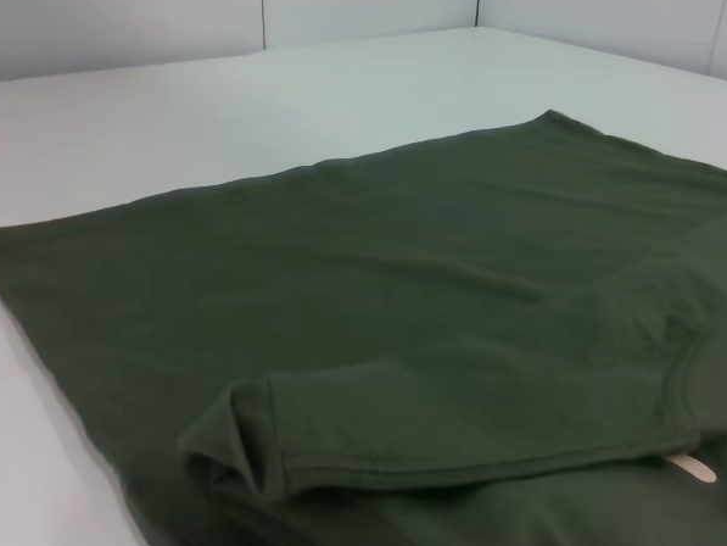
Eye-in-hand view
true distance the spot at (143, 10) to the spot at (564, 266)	66.0 cm
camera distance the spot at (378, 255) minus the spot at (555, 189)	-10.3 cm
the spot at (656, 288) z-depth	40.0 cm
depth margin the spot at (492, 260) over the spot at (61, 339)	8.4 cm
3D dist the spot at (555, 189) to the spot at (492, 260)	13.5 cm
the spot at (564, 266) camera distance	43.2 cm
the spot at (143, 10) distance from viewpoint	88.1 cm
